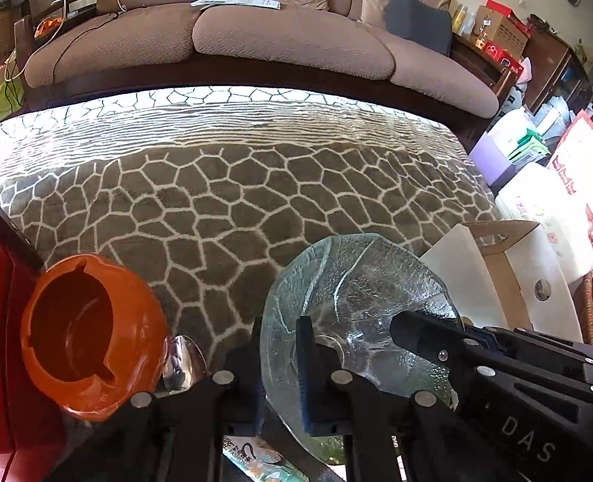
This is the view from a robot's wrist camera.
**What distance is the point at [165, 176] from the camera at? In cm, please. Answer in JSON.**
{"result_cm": 21.1}

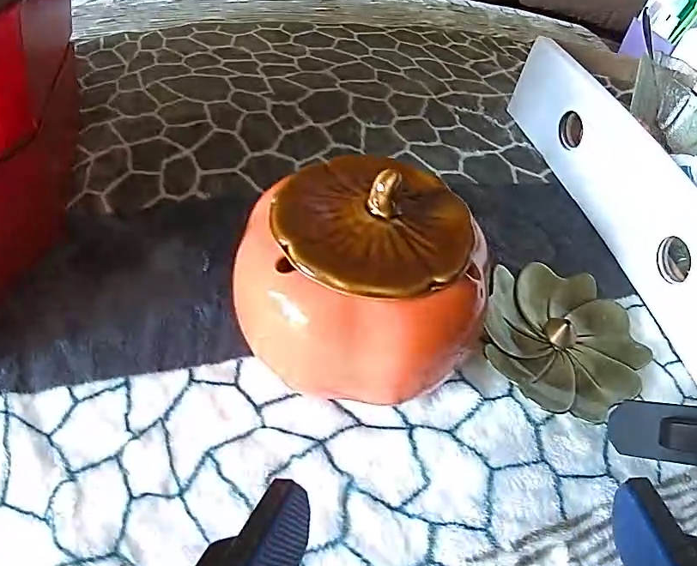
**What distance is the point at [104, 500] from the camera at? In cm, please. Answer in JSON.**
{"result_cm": 15.2}

